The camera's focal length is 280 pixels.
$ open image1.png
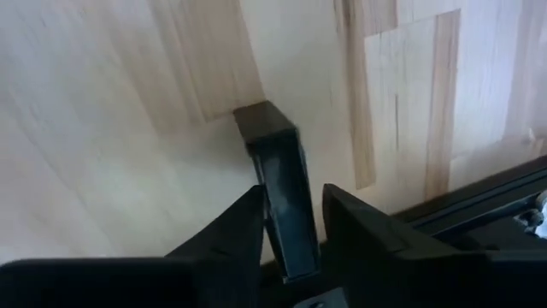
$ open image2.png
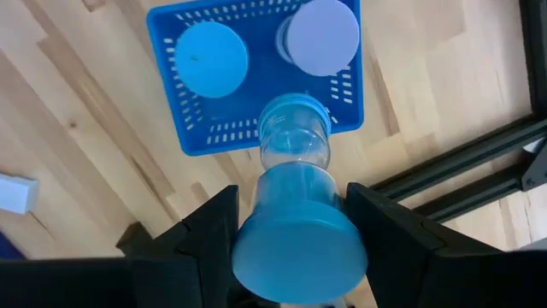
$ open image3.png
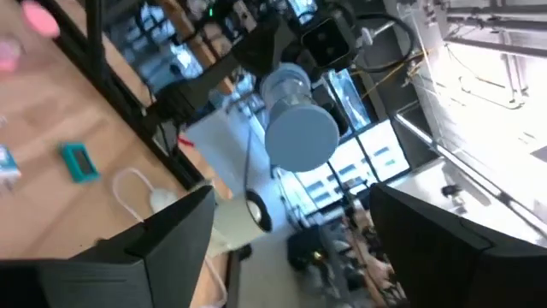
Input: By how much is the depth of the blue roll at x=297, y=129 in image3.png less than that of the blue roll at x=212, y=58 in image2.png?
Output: 3.0 cm.
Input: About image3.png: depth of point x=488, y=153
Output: Roughly 353.4 cm.
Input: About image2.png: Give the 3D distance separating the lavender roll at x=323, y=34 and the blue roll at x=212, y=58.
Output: Roughly 7.7 cm.
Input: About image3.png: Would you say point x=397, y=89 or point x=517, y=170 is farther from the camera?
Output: Point x=397, y=89.
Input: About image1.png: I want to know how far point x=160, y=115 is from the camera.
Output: Roughly 10.0 cm.
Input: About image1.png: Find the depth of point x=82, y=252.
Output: Roughly 11.5 cm.
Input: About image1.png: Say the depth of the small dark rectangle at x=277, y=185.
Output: Roughly 9.4 cm.
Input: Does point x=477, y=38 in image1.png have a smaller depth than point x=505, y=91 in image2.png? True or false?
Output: True.
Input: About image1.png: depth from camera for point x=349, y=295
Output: Roughly 8.2 cm.
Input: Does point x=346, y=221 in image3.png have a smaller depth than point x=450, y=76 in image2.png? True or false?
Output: False.
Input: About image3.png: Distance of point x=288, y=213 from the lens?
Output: Roughly 429.6 cm.
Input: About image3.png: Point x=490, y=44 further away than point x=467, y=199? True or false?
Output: False.
